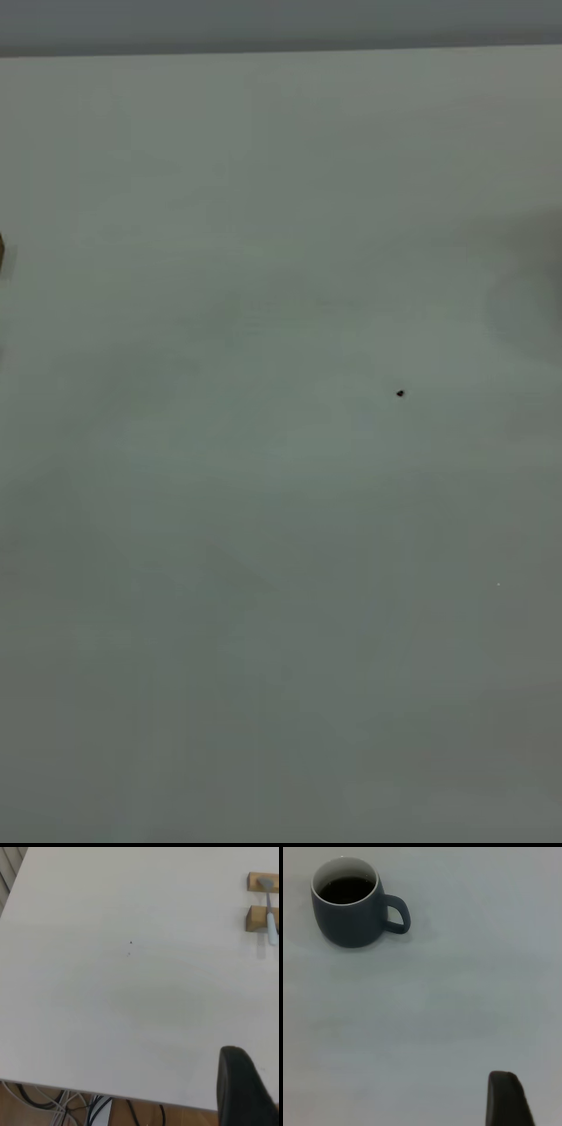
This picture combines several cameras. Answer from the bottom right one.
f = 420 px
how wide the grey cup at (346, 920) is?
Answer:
9.0 centimetres.
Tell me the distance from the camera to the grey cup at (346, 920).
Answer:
50.8 centimetres.
